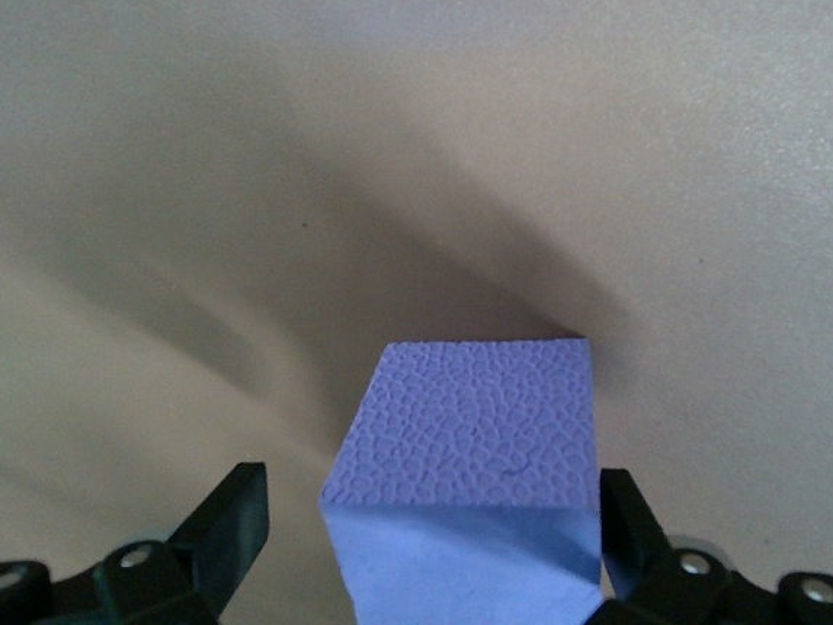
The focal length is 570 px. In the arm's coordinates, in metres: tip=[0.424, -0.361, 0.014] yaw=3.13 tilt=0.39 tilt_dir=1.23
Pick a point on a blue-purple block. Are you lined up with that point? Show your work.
Blue-purple block: pixel (460, 494)
Spot straight below the gripper: (434, 495)
Error right in the picture ~ 0.014 m
Error up in the picture ~ 0.039 m
Picture right, in the arm's axes = (cos(yaw), sin(yaw)) = (cos(3.13), sin(3.13)) = (-1.000, 0.012)
Picture up, in the arm's axes = (-sin(yaw), cos(yaw)) = (-0.012, -1.000)
Move = error right * picture right + error up * picture up = 0.014 * (-1.000, 0.012) + 0.039 * (-0.012, -1.000) = (-0.014, -0.039) m
New position = tip + move = (0.424, -0.361) + (-0.014, -0.039) = (0.410, -0.400) m
Distance to move = sqrt((-0.014)**2 + (-0.039)**2) = 0.041 m
Lined up (within 0.02 m)? 0.041 >= 0.02, so no
